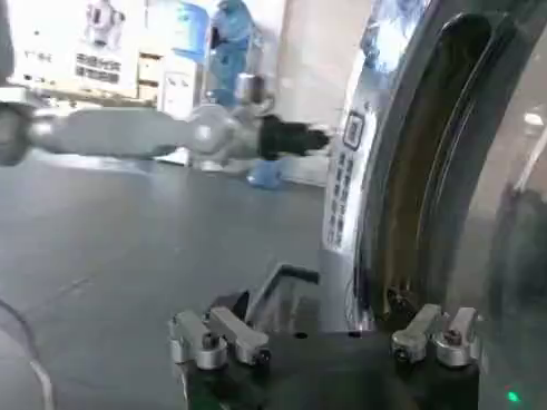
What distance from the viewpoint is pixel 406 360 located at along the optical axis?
0.488 feet

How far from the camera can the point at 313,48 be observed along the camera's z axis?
316.1cm

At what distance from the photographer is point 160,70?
270.7 cm

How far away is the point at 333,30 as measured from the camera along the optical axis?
10.211 feet

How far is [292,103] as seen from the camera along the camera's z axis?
328.6cm

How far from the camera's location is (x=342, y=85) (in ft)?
10.541

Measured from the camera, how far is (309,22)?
3110 mm
